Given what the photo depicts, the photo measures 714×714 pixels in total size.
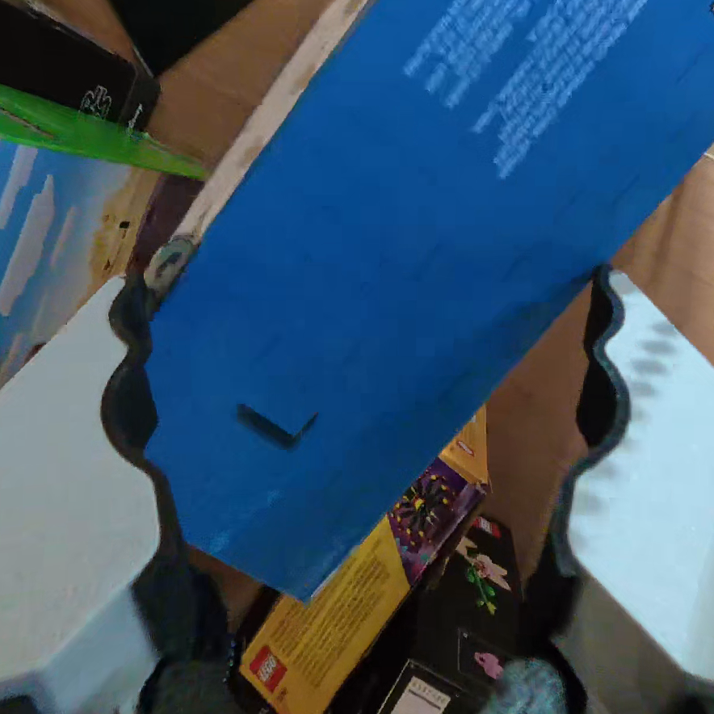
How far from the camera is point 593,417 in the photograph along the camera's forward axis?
10.5 centimetres

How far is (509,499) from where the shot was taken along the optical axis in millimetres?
426

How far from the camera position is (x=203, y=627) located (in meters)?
0.396

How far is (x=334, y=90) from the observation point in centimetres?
11.8

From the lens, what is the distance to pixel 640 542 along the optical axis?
73 millimetres

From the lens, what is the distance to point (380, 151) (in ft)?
0.401

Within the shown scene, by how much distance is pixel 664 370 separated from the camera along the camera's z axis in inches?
3.88

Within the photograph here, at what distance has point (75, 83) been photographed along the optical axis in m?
0.328

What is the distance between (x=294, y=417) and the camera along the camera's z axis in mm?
144
